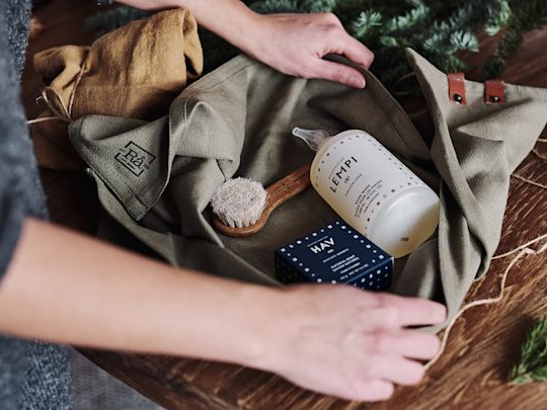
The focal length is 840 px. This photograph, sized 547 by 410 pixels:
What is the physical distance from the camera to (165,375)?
760mm

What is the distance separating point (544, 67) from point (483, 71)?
0.10 m

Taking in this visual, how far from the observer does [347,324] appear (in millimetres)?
674

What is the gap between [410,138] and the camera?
36.1 inches

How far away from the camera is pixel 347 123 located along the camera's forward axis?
3.18 feet

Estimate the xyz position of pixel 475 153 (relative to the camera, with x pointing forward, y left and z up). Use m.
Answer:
(0.88, -0.21, 0.05)

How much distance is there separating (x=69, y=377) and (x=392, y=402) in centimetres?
36

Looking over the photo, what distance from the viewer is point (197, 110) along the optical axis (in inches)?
35.2

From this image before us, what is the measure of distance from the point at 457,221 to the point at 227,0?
1.31ft

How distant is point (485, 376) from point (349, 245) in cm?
17

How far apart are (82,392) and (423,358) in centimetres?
113

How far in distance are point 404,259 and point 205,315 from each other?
0.27 m

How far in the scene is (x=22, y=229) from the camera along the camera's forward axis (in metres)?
0.57

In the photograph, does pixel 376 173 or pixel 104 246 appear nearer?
pixel 104 246

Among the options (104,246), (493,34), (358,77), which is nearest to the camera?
(104,246)

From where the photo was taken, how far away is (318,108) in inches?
39.7

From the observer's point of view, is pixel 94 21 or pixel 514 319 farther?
pixel 94 21

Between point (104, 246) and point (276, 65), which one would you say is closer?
point (104, 246)

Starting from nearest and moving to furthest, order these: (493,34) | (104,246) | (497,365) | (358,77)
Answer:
(104,246)
(497,365)
(358,77)
(493,34)

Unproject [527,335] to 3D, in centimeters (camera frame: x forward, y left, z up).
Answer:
(75, -23, -12)

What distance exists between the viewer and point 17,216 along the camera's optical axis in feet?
1.83

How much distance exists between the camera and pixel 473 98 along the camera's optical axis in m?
0.98

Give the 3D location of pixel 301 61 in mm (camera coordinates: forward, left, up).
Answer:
(997, -33, 172)
